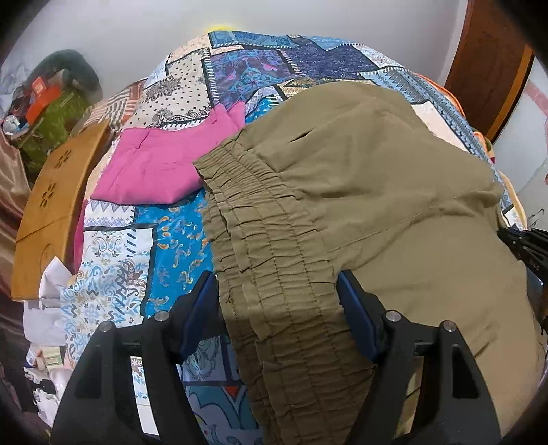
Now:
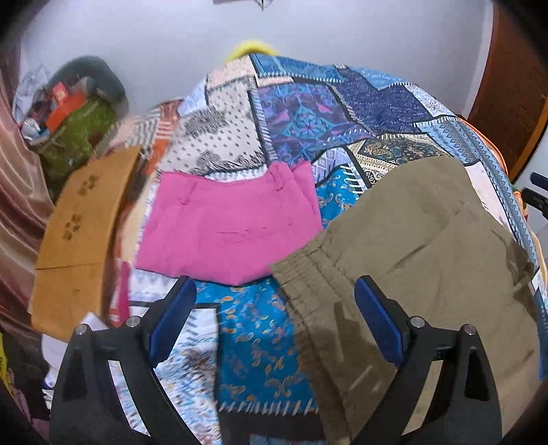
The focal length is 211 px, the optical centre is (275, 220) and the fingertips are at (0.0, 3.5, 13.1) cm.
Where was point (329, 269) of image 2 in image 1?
[239, 154]
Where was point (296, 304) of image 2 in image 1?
[208, 182]
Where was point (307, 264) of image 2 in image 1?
[222, 153]
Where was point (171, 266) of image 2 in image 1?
[119, 194]
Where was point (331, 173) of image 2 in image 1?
[258, 104]
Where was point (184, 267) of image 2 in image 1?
[129, 193]
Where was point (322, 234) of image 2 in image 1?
[237, 133]
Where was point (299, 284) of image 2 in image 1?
[213, 168]
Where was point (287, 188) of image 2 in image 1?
[220, 120]
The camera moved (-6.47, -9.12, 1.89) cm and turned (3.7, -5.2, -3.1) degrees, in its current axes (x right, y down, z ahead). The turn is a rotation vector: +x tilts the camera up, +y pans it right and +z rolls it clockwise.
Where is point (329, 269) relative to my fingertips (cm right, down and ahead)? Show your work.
Match in image 1: (239, 154)
Lens distortion: small
Corrected for the turn = (239, 154) rotated by (-3.7, 5.2, 3.1) degrees = (262, 168)
Parallax in y = 168 − 269 = -101 px
Pixels from centre = 168 − 220 = -52 px
Depth = (focal length × move down − pixels from centre × move ahead) / parallax = (211 × (-9.12) − (-52) × 1.89) / (-101) = (-1924.32 − (-98.28)) / (-101) = -1826.04 / (-101) = 18.1 cm
Right of the camera ≈ 4.8 cm
Down from the camera ≈ 4.4 cm
From the fingertips = (right, down, depth) − fingertips = (4.8, 4.4, 18.1) − (0.0, 3.5, 13.1) = (4.8, 0.9, 5.0) cm
Would closing now pinch that exact spot? no
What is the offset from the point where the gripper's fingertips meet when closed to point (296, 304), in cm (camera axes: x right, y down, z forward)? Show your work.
Match in image 1: (208, 182)
Lens distortion: small
Corrected for the turn = (208, 182) rotated by (-3.7, 5.2, 3.1) degrees = (231, 194)
Parallax in y = 194 − 304 = -110 px
Pixels from centre = 194 − 220 = -26 px
Depth = (focal length × move down − pixels from centre × move ahead) / parallax = (211 × (-9.12) − (-26) × 1.89) / (-110) = (-1924.32 − (-49.14)) / (-110) = -1875.18 / (-110) = 17.0 cm
Right of the camera ≈ 1.8 cm
Down from the camera ≈ 7.2 cm
From the fingertips = (right, down, depth) − fingertips = (1.8, 7.2, 17.0) − (0.0, 3.5, 13.1) = (1.8, 3.7, 3.9) cm
Would closing now pinch that exact spot? no
